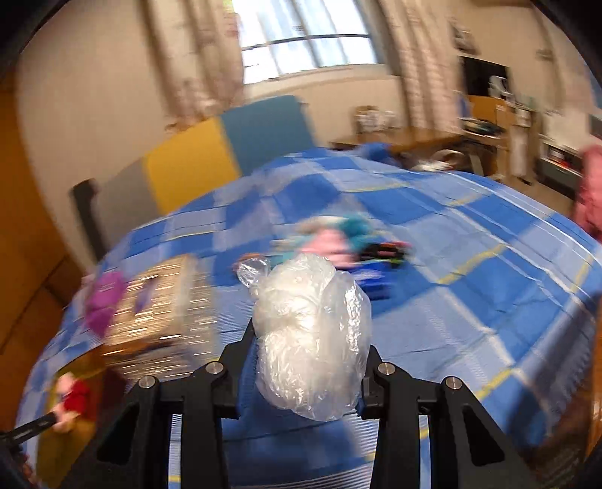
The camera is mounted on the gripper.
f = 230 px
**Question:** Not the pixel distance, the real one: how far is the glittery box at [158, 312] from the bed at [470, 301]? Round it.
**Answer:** The distance is about 35 centimeters.

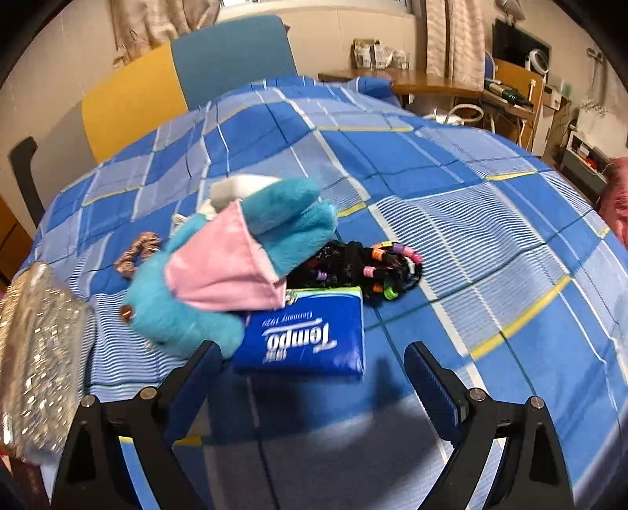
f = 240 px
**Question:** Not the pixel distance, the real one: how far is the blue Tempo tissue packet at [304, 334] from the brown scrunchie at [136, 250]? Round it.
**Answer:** The distance is about 22 centimeters.

